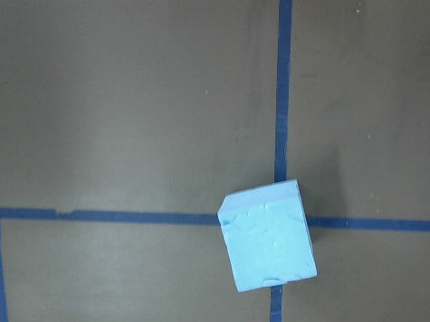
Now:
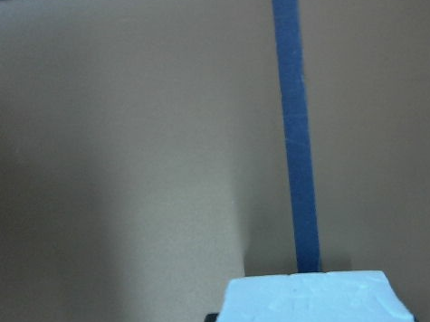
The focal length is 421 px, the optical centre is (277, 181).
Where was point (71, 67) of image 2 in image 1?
out of view
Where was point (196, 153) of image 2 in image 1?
out of view
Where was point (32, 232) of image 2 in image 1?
out of view
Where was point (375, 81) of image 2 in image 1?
out of view
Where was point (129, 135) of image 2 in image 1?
out of view
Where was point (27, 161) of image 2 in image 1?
out of view
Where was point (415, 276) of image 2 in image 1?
[35, 91]
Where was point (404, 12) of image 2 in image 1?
out of view
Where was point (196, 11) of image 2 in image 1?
out of view
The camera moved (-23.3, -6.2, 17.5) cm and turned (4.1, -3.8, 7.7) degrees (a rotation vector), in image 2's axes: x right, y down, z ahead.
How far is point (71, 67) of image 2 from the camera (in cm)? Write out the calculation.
Match in image 1: out of view, so can't triangulate
Estimated depth ≈ 17.1 cm
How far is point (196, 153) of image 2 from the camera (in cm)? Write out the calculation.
Match in image 1: out of view, so can't triangulate
Estimated depth ≈ 17.3 cm
